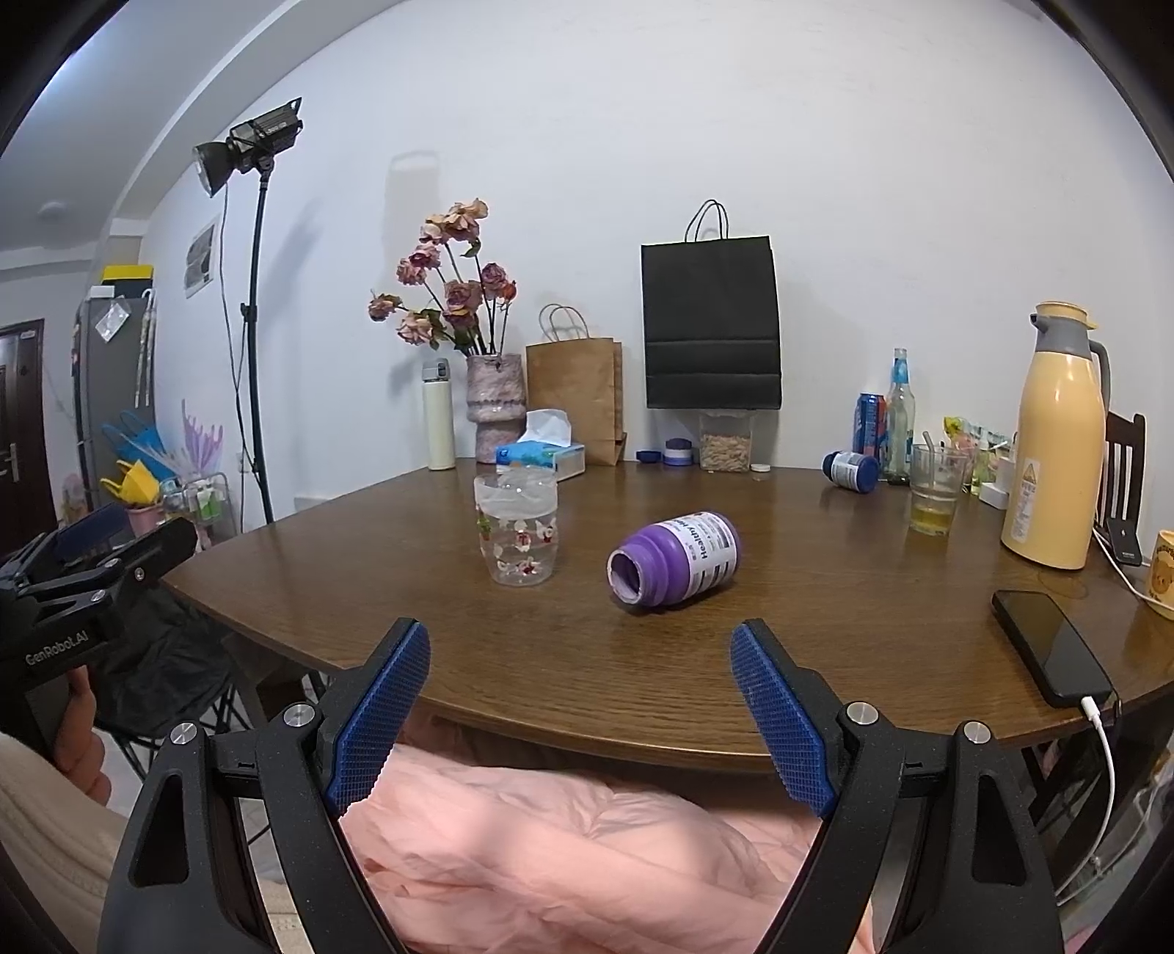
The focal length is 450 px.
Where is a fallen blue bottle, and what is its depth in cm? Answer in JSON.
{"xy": [851, 470], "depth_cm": 63.7}
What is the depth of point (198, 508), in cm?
134.8
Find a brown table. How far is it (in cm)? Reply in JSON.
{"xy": [844, 646], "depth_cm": 25.8}
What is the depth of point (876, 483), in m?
0.706
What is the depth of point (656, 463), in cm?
92.4
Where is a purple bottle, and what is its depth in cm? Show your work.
Pixel: (675, 561)
Edge pixels: (662, 521), (684, 601)
Apparent span = √((684 - 662)² + (601 - 521)²) = 83 px
Physical span ≈ 6.2 cm
Depth = focal length · physical span / apparent span = 450 · 6.2 / 83 = 33.6 cm
